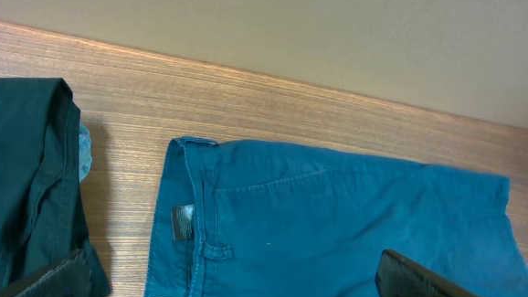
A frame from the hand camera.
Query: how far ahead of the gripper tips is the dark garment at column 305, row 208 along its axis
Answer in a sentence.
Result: I'd say 21.4 centimeters.
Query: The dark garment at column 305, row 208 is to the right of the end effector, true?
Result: yep
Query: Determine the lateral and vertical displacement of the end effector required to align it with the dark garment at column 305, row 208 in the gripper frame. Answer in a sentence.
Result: It's 8.1 centimeters right and 13.1 centimeters down in the gripper's frame.
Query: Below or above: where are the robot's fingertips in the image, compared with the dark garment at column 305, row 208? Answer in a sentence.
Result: The robot's fingertips appear below the dark garment at column 305, row 208 in the image.
